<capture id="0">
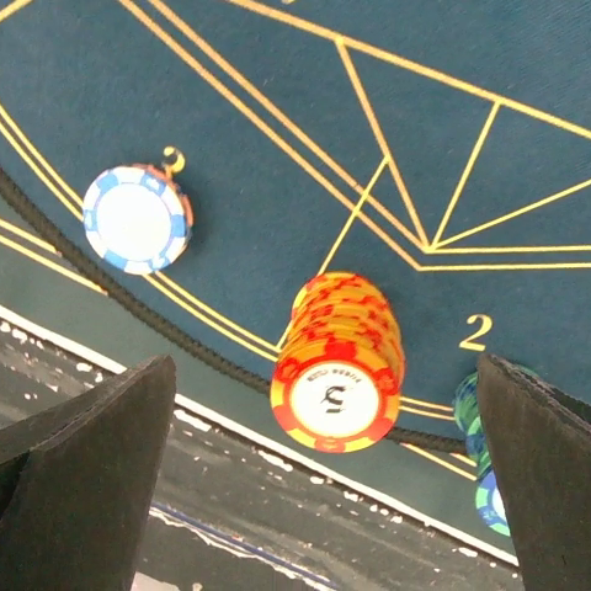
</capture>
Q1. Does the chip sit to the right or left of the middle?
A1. Left

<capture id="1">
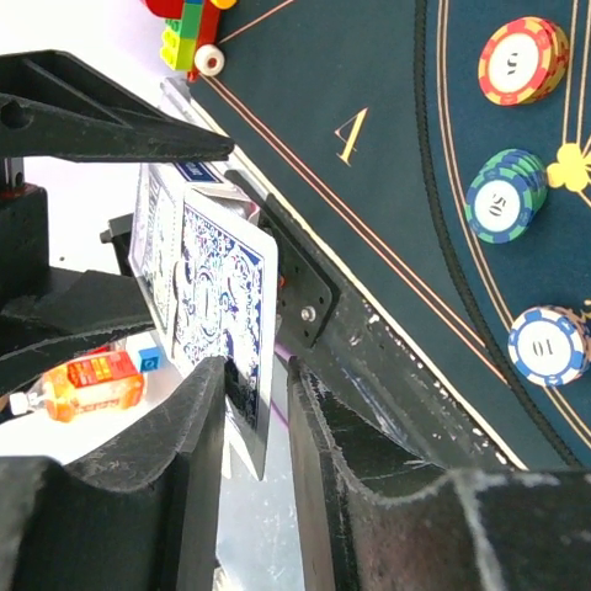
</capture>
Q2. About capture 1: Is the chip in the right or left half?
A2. Right

